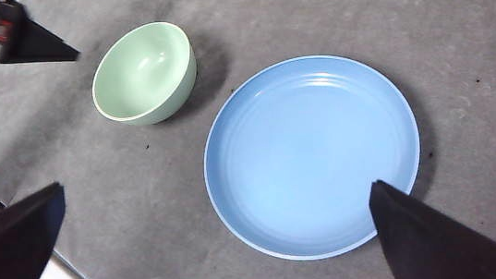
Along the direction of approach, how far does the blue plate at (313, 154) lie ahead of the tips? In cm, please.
24.7 cm.
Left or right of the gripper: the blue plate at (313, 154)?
Right.
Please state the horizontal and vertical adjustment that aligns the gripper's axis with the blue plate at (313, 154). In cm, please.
Right by 9.2 cm and down by 12.6 cm.
